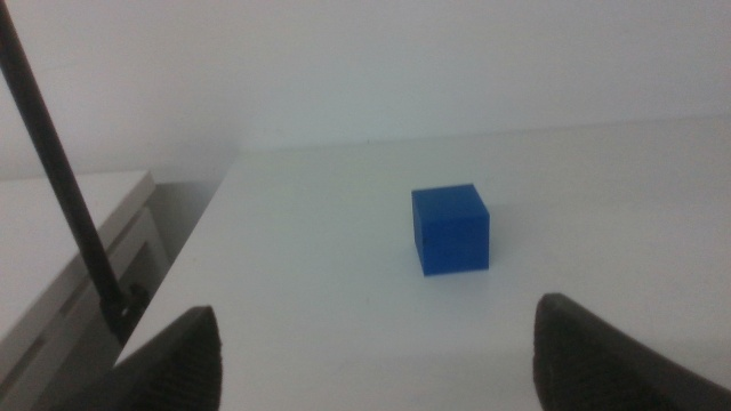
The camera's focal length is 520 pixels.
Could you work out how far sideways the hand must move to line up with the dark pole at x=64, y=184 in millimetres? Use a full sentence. To line the gripper up with the dark pole at x=64, y=184, it needs to move 262mm left.
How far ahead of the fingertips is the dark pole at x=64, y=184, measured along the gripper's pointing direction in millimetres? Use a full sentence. In the gripper's forward direction, the gap from the tips to the dark pole at x=64, y=184 measures 326mm.
